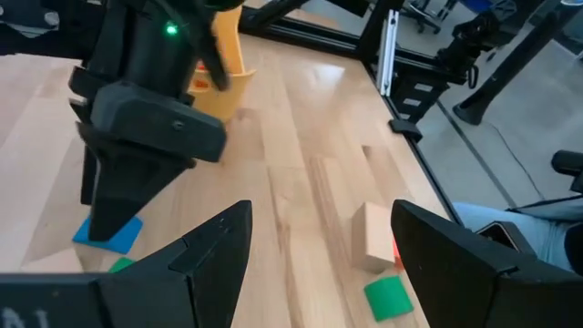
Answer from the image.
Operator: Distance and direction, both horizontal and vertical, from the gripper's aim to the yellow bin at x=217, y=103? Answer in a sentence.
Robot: For the TCP to aim directly at the yellow bin, the required in-plane correction is 3.5 inches left and 0.6 inches up.
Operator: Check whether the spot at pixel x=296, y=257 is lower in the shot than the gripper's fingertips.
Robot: Yes.
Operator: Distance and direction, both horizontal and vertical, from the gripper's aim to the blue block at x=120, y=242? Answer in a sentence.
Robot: For the TCP to aim directly at the blue block at x=120, y=242, the required in-plane correction is 5.7 inches left and 3.0 inches down.
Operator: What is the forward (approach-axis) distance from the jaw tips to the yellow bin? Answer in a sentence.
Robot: The yellow bin lies ahead of the gripper tips, along the gripper axis, by 8.0 inches.
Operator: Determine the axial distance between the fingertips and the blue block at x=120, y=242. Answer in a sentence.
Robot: In the gripper's forward direction, the gap from the tips to the blue block at x=120, y=242 measures 3.7 inches.
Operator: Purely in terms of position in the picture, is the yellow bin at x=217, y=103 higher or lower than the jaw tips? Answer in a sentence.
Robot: In the picture, the yellow bin at x=217, y=103 appears higher than the jaw tips.
